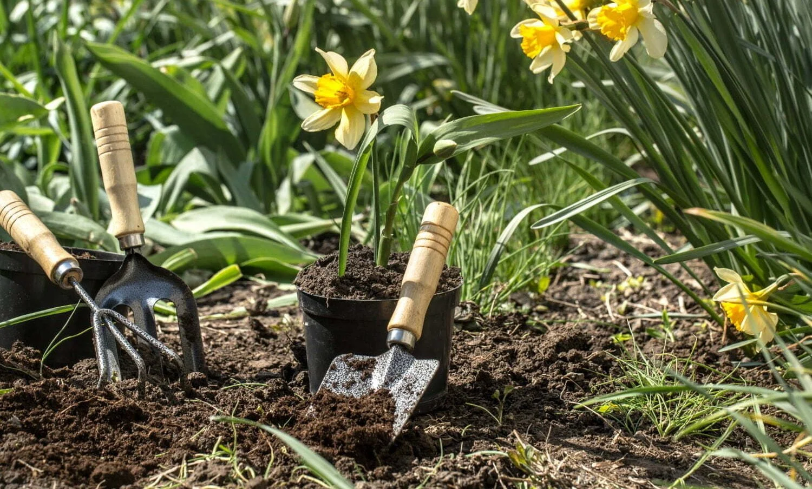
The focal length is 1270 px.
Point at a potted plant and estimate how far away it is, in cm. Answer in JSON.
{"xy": [377, 271], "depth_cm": 109.4}
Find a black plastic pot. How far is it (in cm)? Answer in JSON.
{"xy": [371, 334], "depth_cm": 106.3}
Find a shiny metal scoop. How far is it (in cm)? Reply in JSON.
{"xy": [382, 377], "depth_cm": 102.3}
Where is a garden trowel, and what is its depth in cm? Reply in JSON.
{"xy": [402, 326], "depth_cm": 100.8}
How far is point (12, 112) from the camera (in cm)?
144.8
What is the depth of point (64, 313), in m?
1.155
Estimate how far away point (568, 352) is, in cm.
117.6
